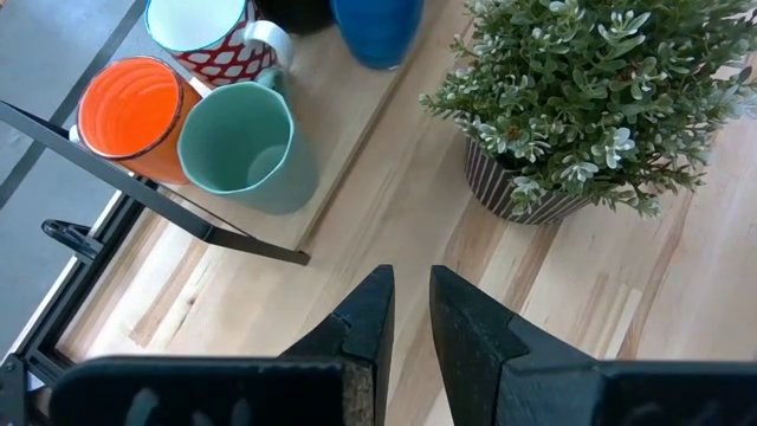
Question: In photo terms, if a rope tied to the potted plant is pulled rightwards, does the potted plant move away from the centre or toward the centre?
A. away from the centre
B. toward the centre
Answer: A.

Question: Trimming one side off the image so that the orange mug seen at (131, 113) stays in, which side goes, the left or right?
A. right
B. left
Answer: A.

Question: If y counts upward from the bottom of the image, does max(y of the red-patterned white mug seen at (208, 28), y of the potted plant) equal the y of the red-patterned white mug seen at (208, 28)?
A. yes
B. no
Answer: A.

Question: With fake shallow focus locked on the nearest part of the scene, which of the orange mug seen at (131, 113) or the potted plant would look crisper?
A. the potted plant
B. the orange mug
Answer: A.

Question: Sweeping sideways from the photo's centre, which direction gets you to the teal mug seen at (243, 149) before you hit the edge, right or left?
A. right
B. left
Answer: B.

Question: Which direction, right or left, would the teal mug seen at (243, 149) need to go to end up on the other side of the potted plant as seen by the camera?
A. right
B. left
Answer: A.

